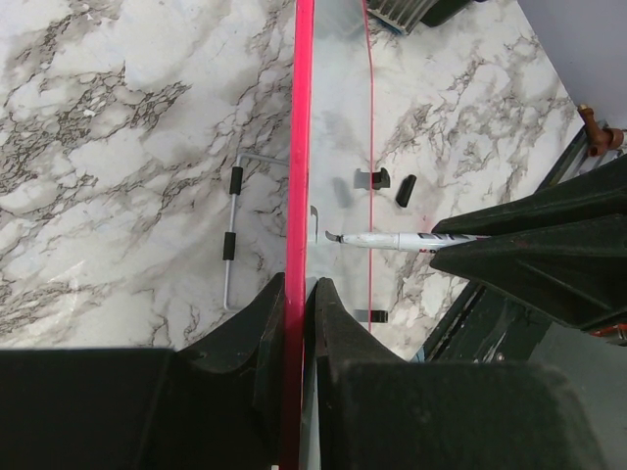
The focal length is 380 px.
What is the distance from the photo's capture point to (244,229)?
1.214 feet

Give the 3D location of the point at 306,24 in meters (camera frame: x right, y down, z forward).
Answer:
(-0.003, -0.072, 0.128)

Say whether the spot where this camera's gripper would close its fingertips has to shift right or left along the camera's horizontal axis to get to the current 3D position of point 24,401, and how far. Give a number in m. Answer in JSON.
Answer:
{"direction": "left", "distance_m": 0.018}

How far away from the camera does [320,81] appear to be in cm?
14.6

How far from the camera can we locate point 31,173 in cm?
29.8

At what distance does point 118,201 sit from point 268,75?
0.650ft

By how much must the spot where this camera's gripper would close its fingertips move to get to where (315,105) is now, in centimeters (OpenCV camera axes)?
(0.6, -6.6, -1.3)

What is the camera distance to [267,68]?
1.314 feet

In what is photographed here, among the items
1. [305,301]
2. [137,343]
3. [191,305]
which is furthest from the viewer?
[191,305]

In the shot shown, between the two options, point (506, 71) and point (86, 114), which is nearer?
point (86, 114)

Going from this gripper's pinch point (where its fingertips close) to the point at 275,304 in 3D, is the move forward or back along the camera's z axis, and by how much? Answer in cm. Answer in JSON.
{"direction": "back", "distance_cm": 3.8}

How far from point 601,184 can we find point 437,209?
33.1 cm

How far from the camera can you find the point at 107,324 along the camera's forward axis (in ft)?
1.016

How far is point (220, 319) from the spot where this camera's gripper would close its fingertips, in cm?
22.4

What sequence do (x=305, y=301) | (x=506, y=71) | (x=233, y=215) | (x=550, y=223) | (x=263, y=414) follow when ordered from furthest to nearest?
(x=506, y=71), (x=233, y=215), (x=550, y=223), (x=305, y=301), (x=263, y=414)

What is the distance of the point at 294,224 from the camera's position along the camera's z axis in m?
0.119

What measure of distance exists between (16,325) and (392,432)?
1.133 feet

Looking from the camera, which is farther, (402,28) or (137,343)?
(402,28)

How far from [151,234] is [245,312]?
0.859 feet

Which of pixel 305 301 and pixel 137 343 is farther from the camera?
pixel 137 343

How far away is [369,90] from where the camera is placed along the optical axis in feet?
1.461

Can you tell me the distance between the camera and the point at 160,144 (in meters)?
0.344

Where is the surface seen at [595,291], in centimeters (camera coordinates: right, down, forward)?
(12.4, 2.3, 16.8)

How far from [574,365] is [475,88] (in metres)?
0.440

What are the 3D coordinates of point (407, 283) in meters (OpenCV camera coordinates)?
(0.107, 0.052, 0.452)

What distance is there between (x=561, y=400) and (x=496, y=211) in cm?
16.2

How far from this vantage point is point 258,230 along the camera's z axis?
1.234ft
